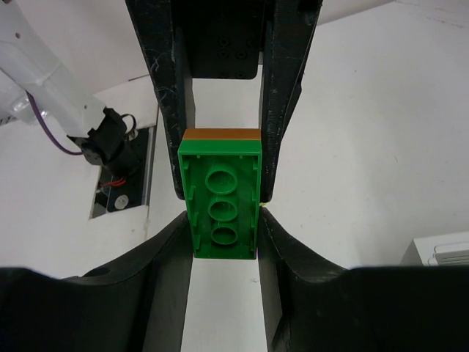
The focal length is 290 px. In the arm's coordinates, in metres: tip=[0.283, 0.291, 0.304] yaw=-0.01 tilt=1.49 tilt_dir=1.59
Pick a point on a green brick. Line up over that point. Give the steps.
Green brick: pixel (221, 206)
Where the gripper would land: (225, 215)
Error right in the picture ≈ 0.003 m
Error up in the picture ≈ -0.004 m
Picture right, in the arm's axes = (cos(yaw), sin(yaw)) = (cos(-0.01), sin(-0.01)) = (1.000, -0.010)
Picture up, in the arm's axes = (-sin(yaw), cos(yaw)) = (0.010, 1.000)
Move = error right × picture right + error up × picture up = 0.003 × (1.000, -0.010) + (-0.004) × (0.010, 1.000) = (0.003, -0.004) m
Goal = tip + move = (0.283, 0.291) + (0.003, -0.004) = (0.286, 0.287) m
Distance to move = √(0.003² + (-0.004)²) = 0.005 m
Lined up before the move (within 0.02 m)? 0.005 < 0.02, so yes
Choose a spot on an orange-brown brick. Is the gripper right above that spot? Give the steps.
Orange-brown brick: pixel (221, 133)
Where the gripper would land: (225, 215)
Error right in the picture ≈ 0.011 m
Error up in the picture ≈ 0.015 m
Picture right, in the arm's axes = (cos(yaw), sin(yaw)) = (cos(-0.01), sin(-0.01)) = (1.000, -0.010)
Picture up, in the arm's axes = (-sin(yaw), cos(yaw)) = (0.010, 1.000)
Move = error right × picture right + error up × picture up = 0.011 × (1.000, -0.010) + 0.015 × (0.010, 1.000) = (0.011, 0.015) m
Goal = tip + move = (0.283, 0.291) + (0.011, 0.015) = (0.294, 0.306) m
Distance to move = √(0.011² + 0.015²) = 0.019 m
Lined up (within 0.02 m)? 0.019 < 0.02, so yes
